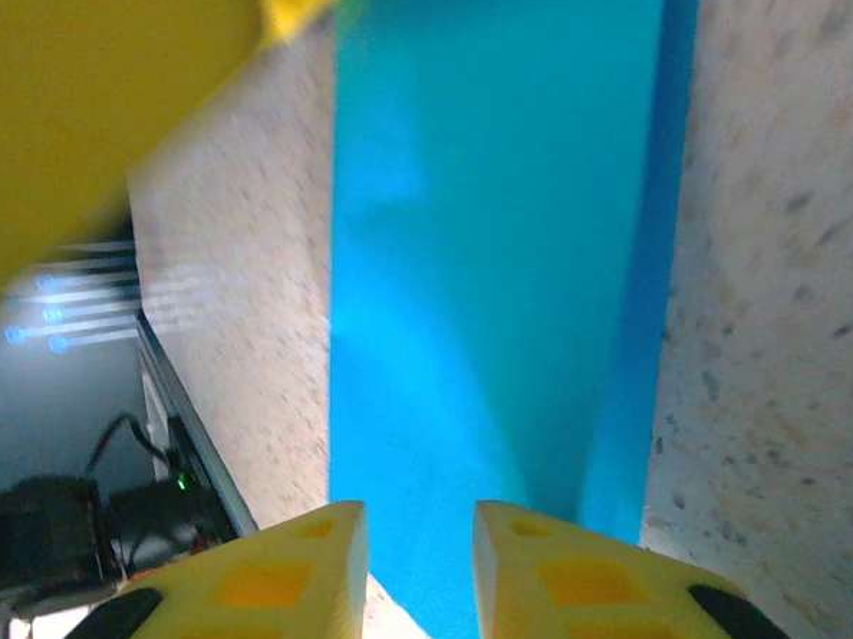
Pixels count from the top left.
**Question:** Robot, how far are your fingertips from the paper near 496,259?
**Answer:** 52 mm

